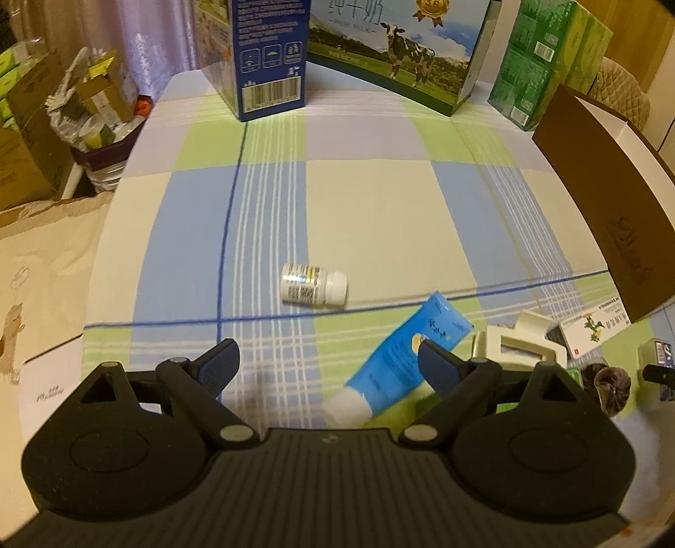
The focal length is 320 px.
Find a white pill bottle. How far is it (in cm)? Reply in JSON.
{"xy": [312, 286], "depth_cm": 22.3}
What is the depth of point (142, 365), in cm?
20.1
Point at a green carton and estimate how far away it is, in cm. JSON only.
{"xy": [538, 61], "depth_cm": 33.3}
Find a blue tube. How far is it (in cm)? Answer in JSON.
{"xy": [390, 373], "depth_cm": 20.2}
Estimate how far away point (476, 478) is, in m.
0.044
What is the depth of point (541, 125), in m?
0.389
